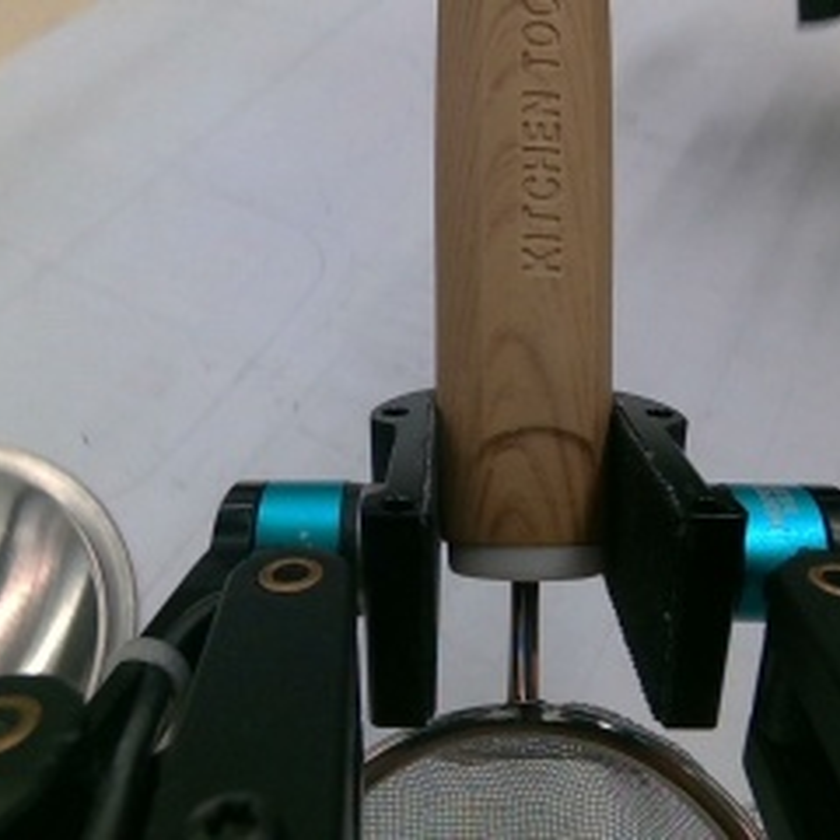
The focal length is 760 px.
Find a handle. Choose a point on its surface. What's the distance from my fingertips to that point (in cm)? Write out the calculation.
Where the fingertips would meet: at (513, 470), depth ≈ 11.4 cm
Handle: at (523, 47), depth ≈ 8.6 cm
Forward = object depth − fingertip depth = 8.6 − 11.4 = -2.8 cm
Right of the fingertips ≈ -0.1 cm
Down from the fingertips ≈ -5.0 cm
Straight-line distance = √(forward² + right² + down²) = √((-2.8)² + (-0.1)² + (-5.0)²) = 5.7 cm
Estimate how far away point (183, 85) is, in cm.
37.4
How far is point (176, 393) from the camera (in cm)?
26.9
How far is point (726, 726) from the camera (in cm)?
20.9
